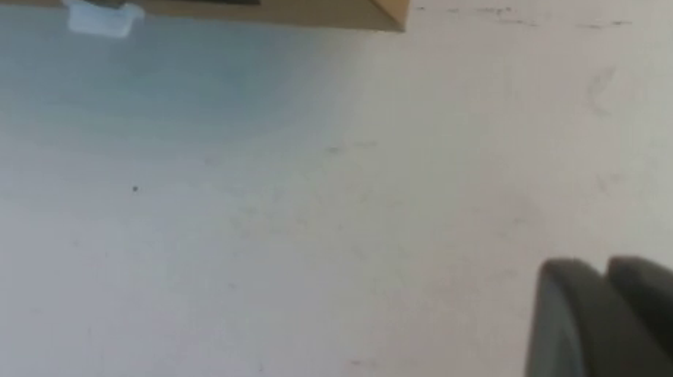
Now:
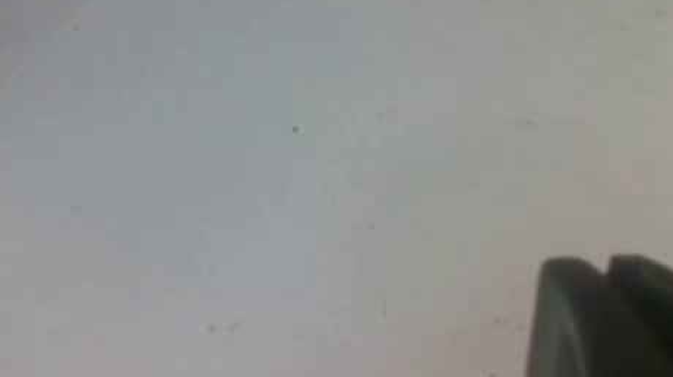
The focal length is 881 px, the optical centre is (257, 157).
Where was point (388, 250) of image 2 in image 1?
[238, 355]
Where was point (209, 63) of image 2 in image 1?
[34, 164]
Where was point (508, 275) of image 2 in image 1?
[337, 364]
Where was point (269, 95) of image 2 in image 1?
[99, 196]
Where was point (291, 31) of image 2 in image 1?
[100, 114]
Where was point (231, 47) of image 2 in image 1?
[49, 141]
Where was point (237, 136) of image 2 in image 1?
[82, 249]
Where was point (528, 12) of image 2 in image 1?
[303, 67]
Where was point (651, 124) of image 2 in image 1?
[422, 185]
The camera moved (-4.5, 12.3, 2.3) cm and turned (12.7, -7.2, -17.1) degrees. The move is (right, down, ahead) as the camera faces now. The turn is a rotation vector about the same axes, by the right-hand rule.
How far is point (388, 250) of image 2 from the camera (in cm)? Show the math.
Same point in image 1: (238, 355)
Lens distortion: small
Corrected for the turn = (238, 355) rotated by (-12.7, 7.2, 17.1) degrees = (258, 573)
Parallax in y = 573 - 250 = 323 px
Pixels from centre = 573 - 157 = 416 px
Depth = (focal length * move down - pixels from centre * move ahead) / parallax = (881 * 12.3 - 416 * 2.3) / 323 = (10836.3 - 956.8) / 323 = 9879.5 / 323 = 30.6 cm
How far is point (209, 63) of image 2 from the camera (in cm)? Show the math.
Same point in image 1: (34, 164)
Lens distortion: small
Corrected for the turn = (34, 164) rotated by (-12.7, 7.2, 17.1) degrees = (123, 307)
Parallax in y = 307 - 63 = 244 px
Pixels from centre = 307 - 157 = 150 px
Depth = (focal length * move down - pixels from centre * move ahead) / parallax = (881 * 12.3 - 150 * 2.3) / 244 = (10836.3 - 345) / 244 = 10491.3 / 244 = 43.0 cm
